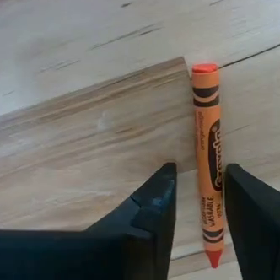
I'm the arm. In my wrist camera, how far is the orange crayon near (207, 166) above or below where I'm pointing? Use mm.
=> Up by 12 mm
